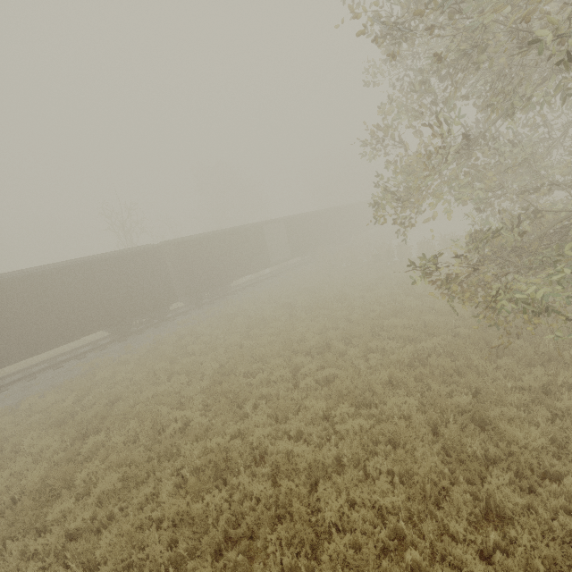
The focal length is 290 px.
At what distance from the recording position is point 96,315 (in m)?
15.0

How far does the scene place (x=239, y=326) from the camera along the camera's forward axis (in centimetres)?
1562

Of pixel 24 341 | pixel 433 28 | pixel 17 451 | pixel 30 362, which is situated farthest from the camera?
pixel 30 362

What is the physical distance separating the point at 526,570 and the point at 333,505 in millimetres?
2623

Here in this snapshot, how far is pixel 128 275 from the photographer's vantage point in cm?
1611

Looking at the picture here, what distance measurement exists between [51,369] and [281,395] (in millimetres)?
12922

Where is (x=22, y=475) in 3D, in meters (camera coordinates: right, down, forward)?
(-6.86, 4.95, 7.46)

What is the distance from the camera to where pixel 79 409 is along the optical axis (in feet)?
35.5

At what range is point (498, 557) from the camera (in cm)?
388

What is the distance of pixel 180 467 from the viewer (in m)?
6.92

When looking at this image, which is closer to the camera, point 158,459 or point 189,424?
point 158,459

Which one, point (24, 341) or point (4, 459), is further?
point (24, 341)

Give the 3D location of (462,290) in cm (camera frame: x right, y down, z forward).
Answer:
(448, 10, 725)

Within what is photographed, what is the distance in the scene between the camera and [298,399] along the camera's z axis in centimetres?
835

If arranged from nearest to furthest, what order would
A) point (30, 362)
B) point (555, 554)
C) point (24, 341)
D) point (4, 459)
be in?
point (555, 554), point (4, 459), point (24, 341), point (30, 362)

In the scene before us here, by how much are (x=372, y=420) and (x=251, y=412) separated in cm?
345

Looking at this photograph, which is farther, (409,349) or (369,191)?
(369,191)

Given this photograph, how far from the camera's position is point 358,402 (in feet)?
25.7

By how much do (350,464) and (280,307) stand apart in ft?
40.4

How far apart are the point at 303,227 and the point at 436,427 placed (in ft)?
75.6

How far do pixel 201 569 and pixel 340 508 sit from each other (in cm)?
244

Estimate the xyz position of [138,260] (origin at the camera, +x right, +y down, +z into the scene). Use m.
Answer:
(-8.52, -1.47, 16.47)
